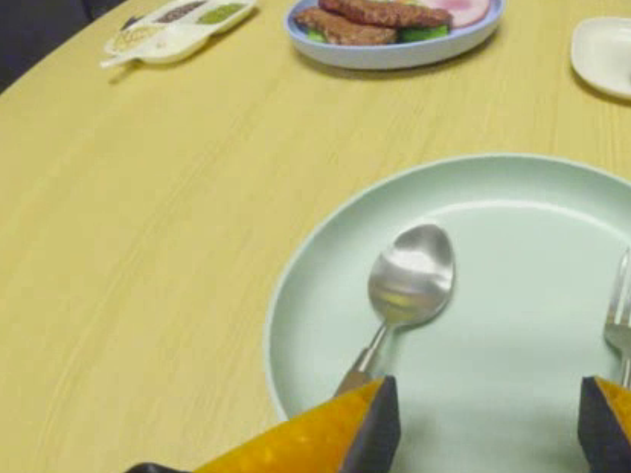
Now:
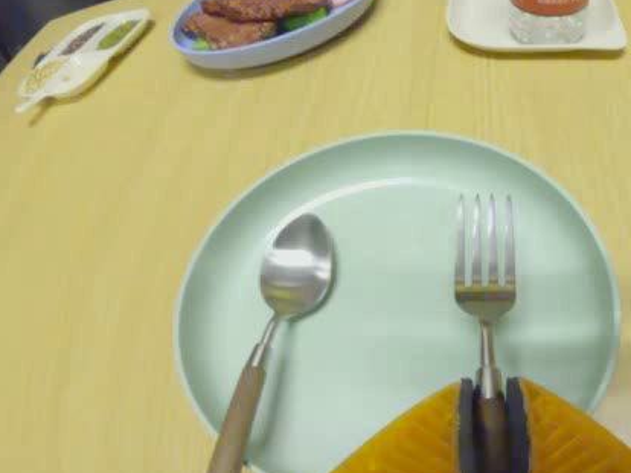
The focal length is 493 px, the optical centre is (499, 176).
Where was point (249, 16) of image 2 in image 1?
[372, 18]
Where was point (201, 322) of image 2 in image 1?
[297, 317]
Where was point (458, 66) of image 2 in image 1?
[580, 104]
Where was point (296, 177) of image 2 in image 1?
[418, 184]
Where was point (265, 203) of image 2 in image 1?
[383, 205]
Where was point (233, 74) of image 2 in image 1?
[347, 72]
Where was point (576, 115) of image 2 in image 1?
out of view
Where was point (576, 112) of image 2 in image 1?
out of view
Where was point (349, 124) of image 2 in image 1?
[472, 142]
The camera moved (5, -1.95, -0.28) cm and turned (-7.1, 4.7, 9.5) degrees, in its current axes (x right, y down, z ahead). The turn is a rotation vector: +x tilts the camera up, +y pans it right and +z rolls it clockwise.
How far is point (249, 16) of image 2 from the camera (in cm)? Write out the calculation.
In image 1: (372, 18)
Lens distortion: too large to triangulate
Estimated depth ≈ 36.9 cm
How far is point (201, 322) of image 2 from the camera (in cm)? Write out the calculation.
In image 1: (297, 317)
Lens distortion: too large to triangulate
Estimated depth ≈ 19.8 cm
